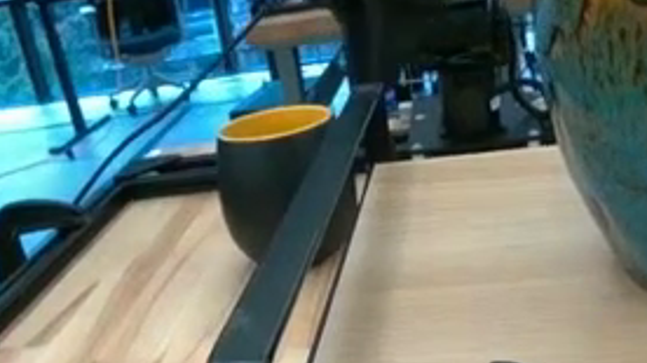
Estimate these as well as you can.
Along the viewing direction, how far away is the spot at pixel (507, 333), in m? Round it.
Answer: 0.18 m
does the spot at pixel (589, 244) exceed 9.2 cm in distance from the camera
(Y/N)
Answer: Y
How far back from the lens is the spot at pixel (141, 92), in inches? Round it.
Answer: 186 in
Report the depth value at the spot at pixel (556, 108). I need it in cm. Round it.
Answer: 18 cm
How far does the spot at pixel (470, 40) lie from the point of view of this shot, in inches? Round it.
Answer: 28 in
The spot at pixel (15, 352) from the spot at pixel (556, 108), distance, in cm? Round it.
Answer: 49 cm
